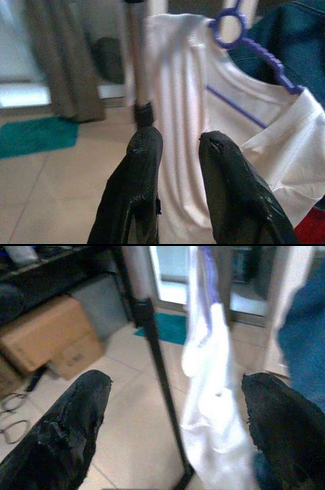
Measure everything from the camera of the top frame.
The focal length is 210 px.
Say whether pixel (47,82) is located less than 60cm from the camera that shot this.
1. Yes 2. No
2
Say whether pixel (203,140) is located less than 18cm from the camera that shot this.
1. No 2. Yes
2
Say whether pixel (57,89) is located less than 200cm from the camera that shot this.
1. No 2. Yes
2
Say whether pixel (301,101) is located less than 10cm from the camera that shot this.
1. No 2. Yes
1
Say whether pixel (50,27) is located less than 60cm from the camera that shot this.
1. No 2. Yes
1
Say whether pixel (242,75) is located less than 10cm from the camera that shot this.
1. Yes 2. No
2
